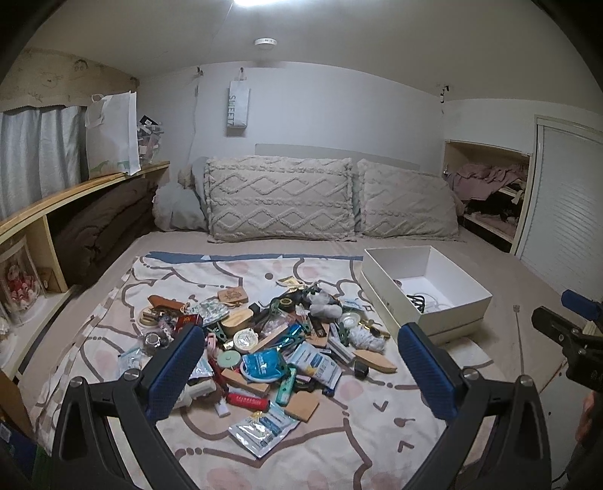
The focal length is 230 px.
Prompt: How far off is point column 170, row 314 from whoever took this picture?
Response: 0.469 m.

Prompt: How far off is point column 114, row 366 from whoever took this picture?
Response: 0.312 m.

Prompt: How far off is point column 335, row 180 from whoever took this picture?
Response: 1.013 m.

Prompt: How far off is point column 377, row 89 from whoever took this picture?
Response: 1.172 m.

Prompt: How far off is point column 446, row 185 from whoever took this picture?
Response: 1.178 m.

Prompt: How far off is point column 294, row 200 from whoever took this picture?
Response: 0.982 m.

